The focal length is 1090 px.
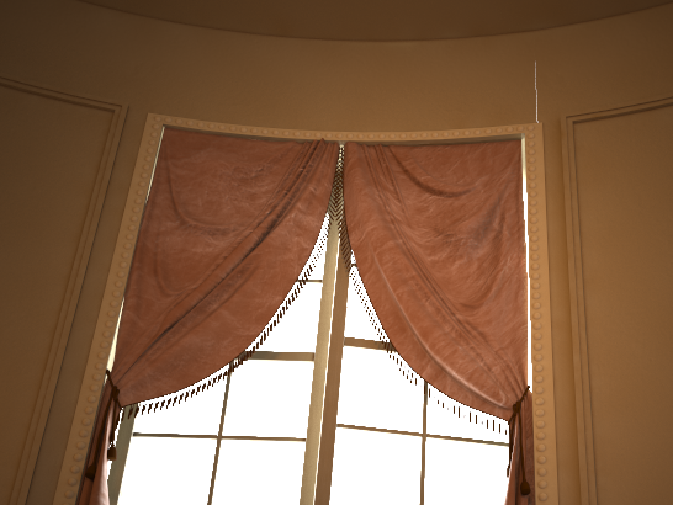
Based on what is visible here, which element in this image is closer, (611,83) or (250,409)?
(250,409)

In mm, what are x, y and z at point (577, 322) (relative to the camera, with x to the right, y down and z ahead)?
(745, 215, 3335)

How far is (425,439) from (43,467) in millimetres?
1144

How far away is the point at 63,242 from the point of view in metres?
3.65

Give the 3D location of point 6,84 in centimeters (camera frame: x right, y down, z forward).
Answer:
(-115, -59, 396)

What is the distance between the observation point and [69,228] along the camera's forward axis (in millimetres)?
3689

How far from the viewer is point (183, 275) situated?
3617 mm

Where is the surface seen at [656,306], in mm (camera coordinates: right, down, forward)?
(983, 164, 3300)

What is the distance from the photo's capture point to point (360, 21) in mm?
4262

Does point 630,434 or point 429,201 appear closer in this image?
point 630,434

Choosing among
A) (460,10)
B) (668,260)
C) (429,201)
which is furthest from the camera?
(460,10)

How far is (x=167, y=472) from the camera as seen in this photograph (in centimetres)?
347

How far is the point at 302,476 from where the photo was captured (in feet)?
11.2

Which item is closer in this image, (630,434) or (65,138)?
(630,434)

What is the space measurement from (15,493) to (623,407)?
1750 mm

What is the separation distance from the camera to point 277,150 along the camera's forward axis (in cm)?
400

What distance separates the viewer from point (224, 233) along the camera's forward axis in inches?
146

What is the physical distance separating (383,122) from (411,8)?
0.48 meters

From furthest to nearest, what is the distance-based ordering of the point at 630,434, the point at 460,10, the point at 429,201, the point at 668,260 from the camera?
the point at 460,10 > the point at 429,201 > the point at 668,260 > the point at 630,434

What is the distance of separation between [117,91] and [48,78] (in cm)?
24

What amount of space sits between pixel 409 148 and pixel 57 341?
4.67 feet

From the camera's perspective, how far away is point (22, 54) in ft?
13.4

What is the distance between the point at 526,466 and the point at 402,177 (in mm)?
1218
